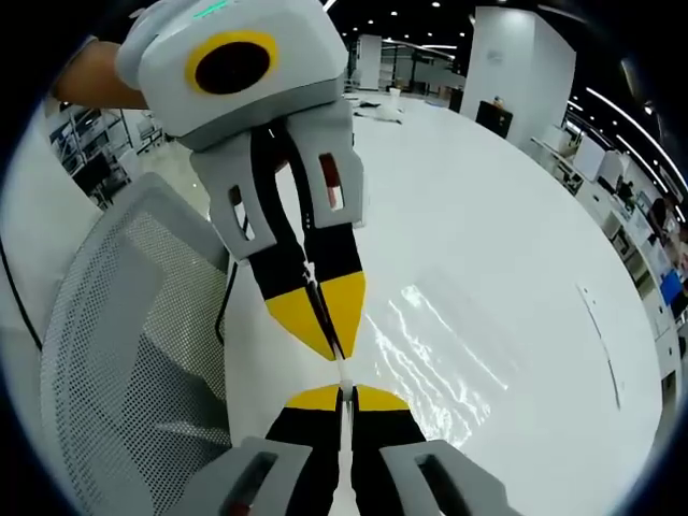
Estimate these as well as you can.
Estimate depth: the spot at column 441, row 349.

209 mm

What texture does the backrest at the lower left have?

It has a mesh texture covered in tiny holes.

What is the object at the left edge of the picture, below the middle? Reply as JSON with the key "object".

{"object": "chair"}

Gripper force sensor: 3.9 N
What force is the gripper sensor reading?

The gripper force sensor reads 3.9 N.

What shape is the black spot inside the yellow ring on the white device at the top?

Oval

Camera-to-spot at pixel column 225, row 180 range?

92 mm

The spot at pixel column 166, row 214 is how far from the camera?

207 mm

